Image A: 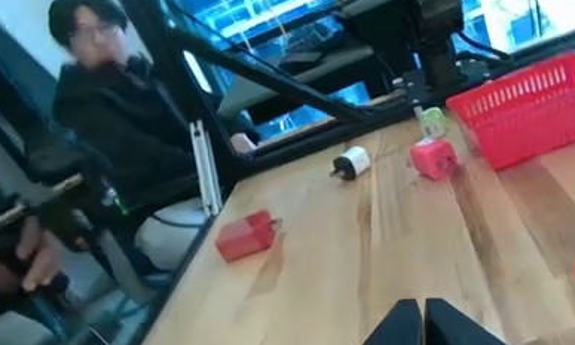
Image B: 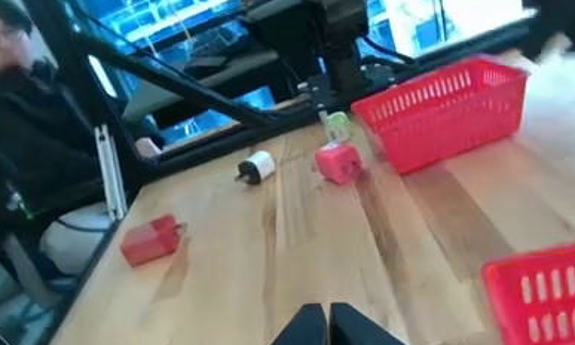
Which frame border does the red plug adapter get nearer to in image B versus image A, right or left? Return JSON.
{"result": "left"}
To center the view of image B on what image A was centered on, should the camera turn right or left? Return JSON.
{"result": "left"}
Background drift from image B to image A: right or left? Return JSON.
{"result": "right"}
